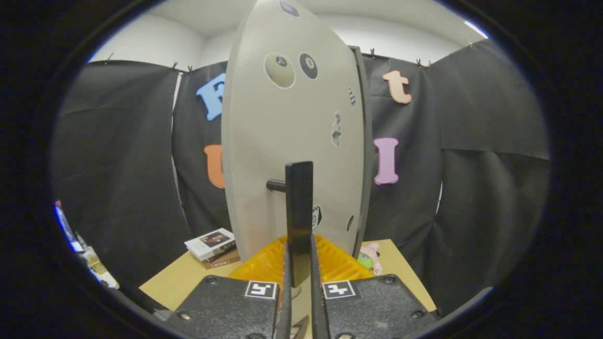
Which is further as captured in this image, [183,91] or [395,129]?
[183,91]

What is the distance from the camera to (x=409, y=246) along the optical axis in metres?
0.44

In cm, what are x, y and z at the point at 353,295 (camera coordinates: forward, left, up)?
(5.6, -2.5, -6.7)

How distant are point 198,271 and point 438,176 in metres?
0.71

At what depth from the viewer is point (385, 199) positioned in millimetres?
431

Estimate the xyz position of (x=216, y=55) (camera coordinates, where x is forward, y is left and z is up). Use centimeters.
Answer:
(57.3, 40.5, 64.4)

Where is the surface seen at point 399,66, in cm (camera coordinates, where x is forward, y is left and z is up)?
(35.1, -29.0, 34.8)

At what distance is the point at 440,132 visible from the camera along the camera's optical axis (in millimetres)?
367

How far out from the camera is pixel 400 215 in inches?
17.14

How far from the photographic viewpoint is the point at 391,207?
1.424 feet

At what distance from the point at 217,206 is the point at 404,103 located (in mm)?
876

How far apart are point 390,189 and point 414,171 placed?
94 mm

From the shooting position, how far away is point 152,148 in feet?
2.02

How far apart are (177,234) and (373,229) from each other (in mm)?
976

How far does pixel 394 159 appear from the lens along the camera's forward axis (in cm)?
40.4

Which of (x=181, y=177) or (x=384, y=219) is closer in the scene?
(x=384, y=219)

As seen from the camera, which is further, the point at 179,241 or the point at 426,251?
the point at 179,241

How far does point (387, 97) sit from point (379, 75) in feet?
0.26

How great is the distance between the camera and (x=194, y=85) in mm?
647

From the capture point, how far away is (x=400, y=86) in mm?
364

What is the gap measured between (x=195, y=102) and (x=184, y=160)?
33.6 cm
